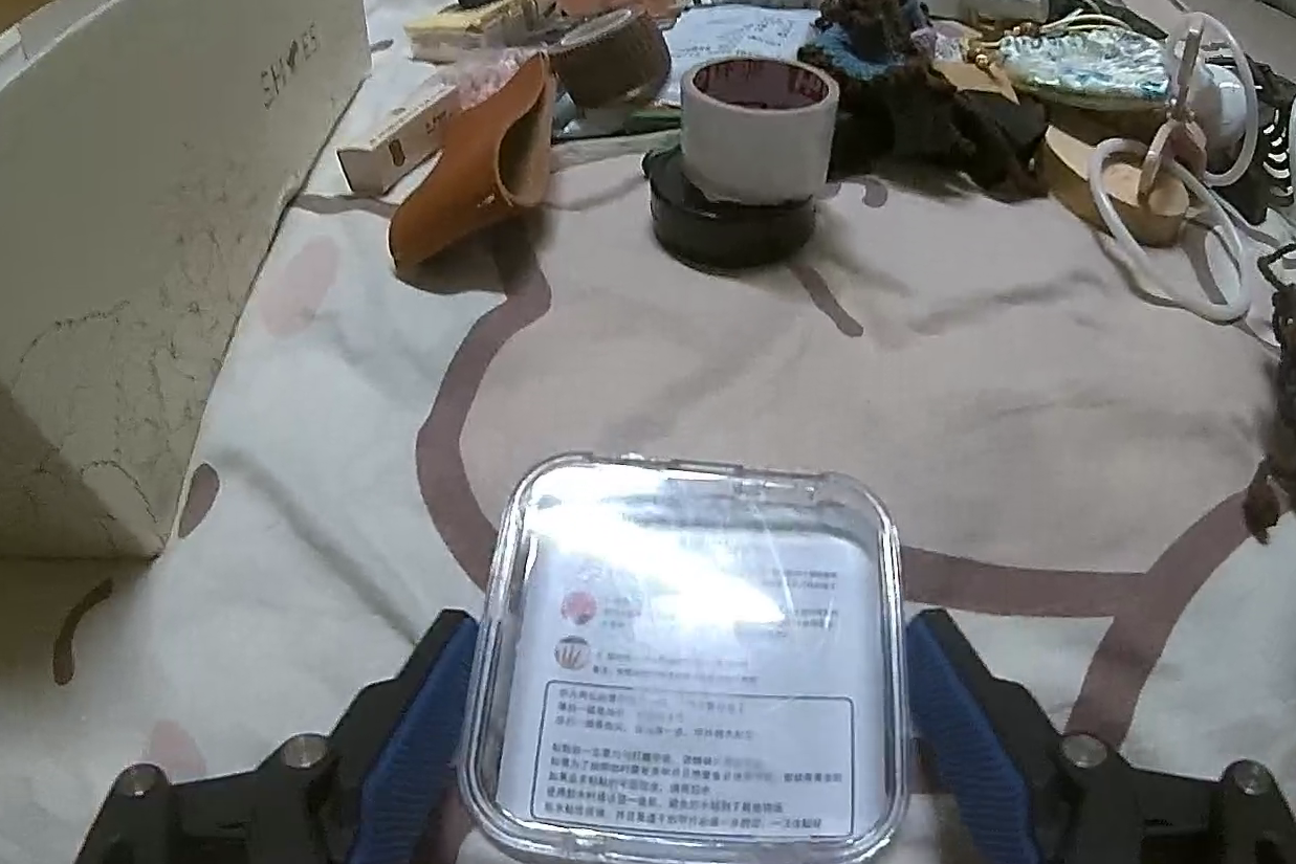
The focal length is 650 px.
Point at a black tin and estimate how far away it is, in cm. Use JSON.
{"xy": [733, 225], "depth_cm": 15.8}
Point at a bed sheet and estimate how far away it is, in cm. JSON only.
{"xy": [957, 405], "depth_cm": 14.2}
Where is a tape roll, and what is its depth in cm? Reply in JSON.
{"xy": [760, 128], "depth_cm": 14.3}
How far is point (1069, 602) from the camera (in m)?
0.114
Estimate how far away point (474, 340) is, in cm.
15.6
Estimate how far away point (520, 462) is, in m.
0.135
